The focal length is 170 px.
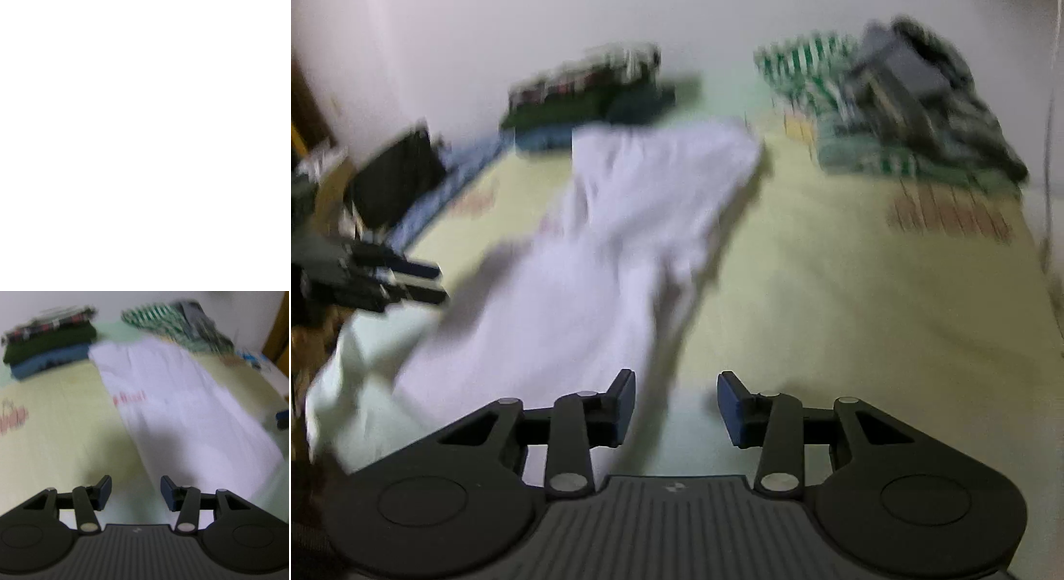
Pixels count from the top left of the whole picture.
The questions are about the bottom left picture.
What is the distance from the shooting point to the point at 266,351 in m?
1.037

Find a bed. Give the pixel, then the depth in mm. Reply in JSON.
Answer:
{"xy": [49, 433], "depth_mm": 219}

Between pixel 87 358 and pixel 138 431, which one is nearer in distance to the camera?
pixel 138 431

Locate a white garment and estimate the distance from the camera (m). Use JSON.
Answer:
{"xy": [178, 402], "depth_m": 0.268}

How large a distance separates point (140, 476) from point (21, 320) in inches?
22.46

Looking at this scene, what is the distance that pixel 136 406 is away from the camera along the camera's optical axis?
0.858 feet

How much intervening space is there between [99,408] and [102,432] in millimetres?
48

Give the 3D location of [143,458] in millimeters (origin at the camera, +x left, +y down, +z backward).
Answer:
(1, 29, -213)

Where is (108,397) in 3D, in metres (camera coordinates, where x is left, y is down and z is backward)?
(0.061, -0.064, -0.272)

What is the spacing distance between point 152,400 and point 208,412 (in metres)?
0.099

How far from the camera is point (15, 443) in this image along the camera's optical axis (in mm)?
200

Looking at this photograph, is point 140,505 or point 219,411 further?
point 219,411

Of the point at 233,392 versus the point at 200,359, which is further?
the point at 200,359

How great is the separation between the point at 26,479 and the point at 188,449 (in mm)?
228

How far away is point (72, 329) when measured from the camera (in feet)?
0.835

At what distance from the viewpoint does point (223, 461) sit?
0.221 meters

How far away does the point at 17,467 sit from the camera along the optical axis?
181mm

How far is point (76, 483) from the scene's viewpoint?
0.183 meters

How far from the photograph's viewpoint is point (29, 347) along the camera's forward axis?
0.744ft
